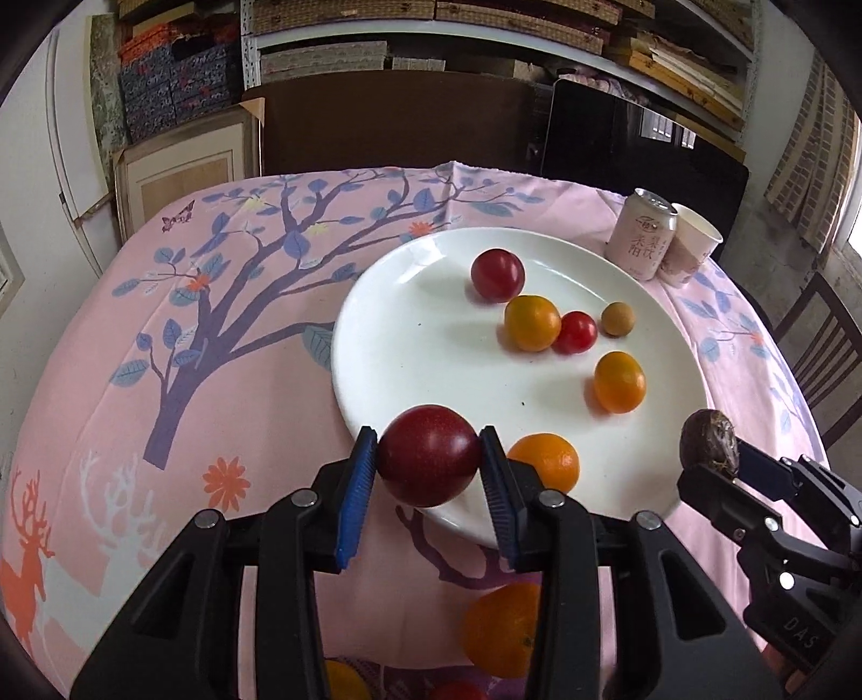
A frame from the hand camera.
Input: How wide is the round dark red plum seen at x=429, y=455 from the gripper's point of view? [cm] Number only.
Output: 4
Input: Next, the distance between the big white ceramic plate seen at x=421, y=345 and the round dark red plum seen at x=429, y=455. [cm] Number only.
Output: 12
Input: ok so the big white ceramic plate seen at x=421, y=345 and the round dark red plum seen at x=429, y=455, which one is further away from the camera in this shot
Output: big white ceramic plate
